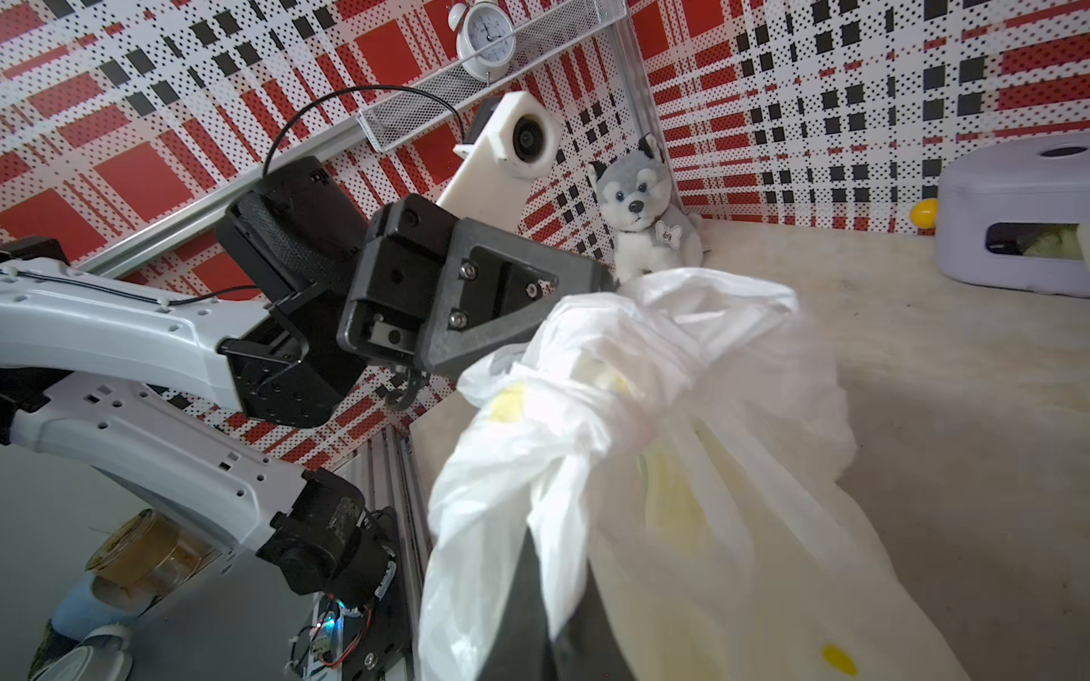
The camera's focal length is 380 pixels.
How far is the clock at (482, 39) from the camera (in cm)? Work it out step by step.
Real span ≈ 8.5 cm
Edges: (456, 48), (513, 31)
Apparent span = sqrt((513 - 456)^2 + (48 - 31)^2) = 59 px
Distance from the camera = focal length * real span / apparent span = 380 * 8.5 / 59 = 54.7 cm
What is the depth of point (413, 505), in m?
0.528
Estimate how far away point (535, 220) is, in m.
0.757
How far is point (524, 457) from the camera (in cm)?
8.3
